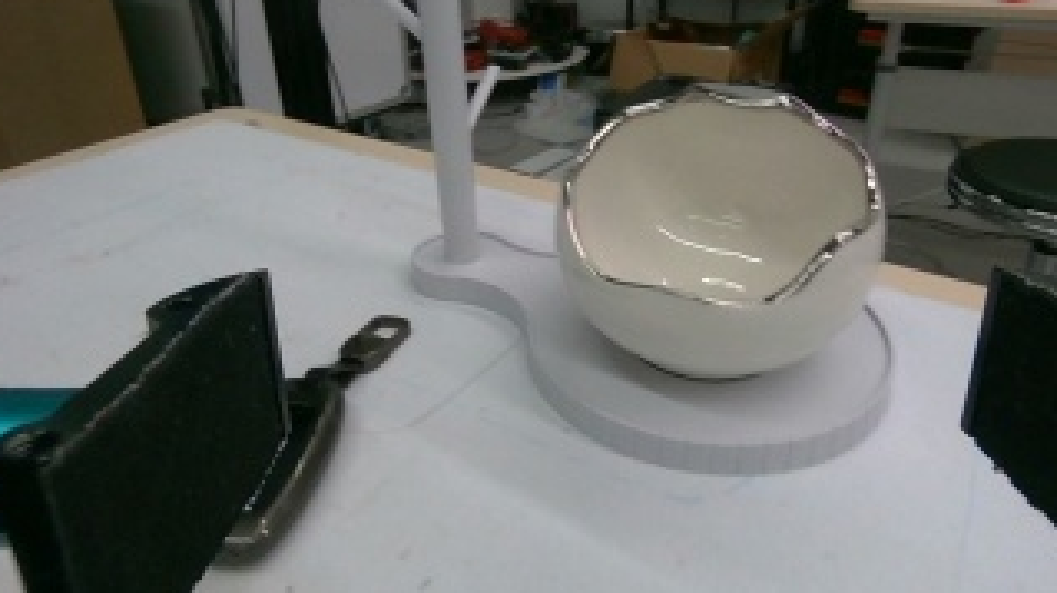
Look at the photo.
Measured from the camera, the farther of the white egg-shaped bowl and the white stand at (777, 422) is the white egg-shaped bowl.
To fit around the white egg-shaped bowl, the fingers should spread 122 mm.
